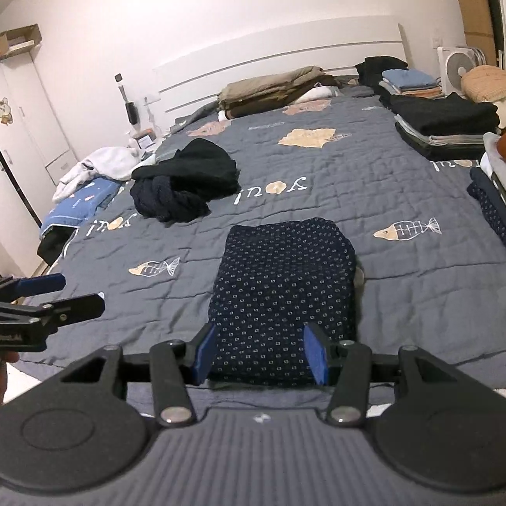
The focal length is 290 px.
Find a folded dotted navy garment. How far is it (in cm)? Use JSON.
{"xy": [284, 288], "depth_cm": 39.8}
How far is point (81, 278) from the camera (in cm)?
68.6
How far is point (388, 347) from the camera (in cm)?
34.9
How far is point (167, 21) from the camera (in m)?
1.38
